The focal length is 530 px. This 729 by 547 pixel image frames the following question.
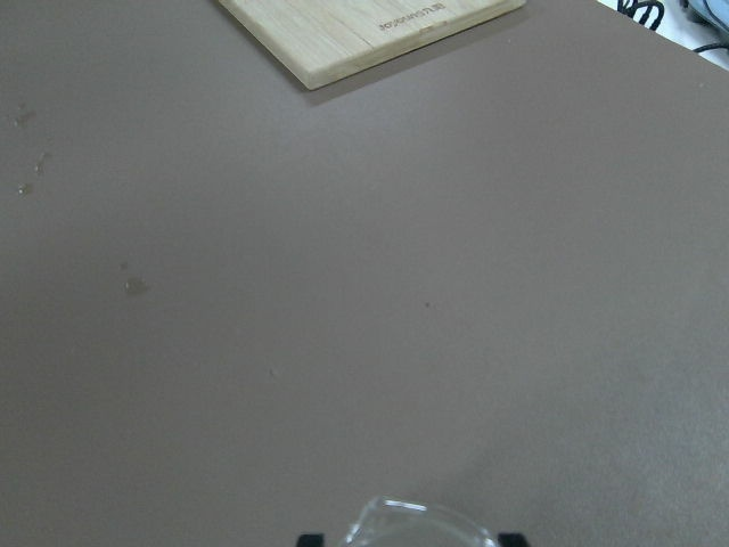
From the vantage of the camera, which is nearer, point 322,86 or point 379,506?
point 379,506

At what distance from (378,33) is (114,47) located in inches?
9.78

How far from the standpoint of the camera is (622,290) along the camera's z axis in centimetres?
30.8

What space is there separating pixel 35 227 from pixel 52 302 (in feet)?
0.233

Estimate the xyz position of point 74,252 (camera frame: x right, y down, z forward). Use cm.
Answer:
(-18.8, -1.3, 33.9)

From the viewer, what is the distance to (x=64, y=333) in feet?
0.991

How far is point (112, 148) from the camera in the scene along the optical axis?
1.318 ft

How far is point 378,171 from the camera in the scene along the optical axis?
37.6cm

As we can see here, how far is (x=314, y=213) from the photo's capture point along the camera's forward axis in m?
0.353

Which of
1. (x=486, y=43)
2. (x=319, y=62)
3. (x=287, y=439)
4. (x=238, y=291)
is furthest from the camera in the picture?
(x=486, y=43)

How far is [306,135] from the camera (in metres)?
0.403

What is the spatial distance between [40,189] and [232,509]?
0.904 feet

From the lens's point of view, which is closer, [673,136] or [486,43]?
[673,136]

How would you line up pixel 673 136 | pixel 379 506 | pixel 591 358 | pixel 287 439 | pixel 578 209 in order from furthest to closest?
pixel 673 136 → pixel 578 209 → pixel 591 358 → pixel 287 439 → pixel 379 506

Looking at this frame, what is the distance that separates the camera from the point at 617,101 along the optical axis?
16.34 inches

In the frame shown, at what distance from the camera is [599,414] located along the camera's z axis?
0.263 m

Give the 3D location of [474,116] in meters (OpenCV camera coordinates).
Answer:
(0.084, -0.121, 0.410)

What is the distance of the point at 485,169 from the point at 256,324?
0.636 ft

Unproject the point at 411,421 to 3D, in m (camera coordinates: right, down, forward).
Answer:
(0.023, 0.075, 0.264)

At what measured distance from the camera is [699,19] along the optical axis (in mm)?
661

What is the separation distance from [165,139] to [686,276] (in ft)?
1.221

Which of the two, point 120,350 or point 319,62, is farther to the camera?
point 319,62

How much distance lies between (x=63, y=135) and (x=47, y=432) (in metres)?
0.252
